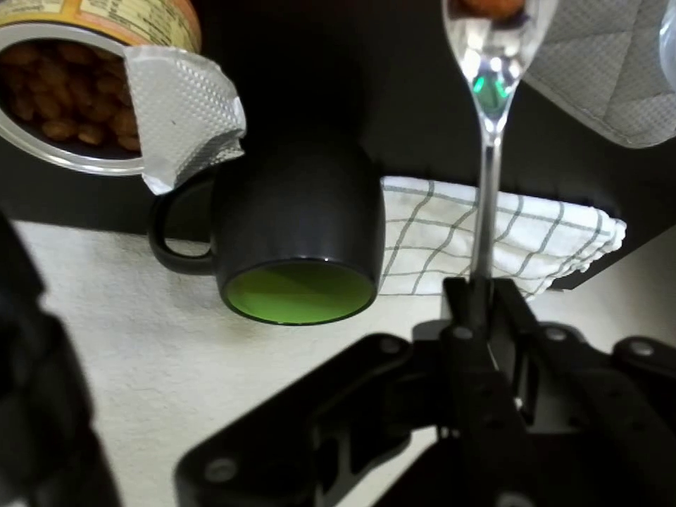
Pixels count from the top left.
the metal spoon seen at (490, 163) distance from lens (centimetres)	15.4
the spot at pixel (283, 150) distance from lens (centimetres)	28.3
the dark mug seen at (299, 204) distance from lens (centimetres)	26.9
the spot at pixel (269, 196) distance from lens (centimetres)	27.2
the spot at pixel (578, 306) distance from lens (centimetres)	58.3
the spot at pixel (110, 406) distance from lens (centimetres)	37.8
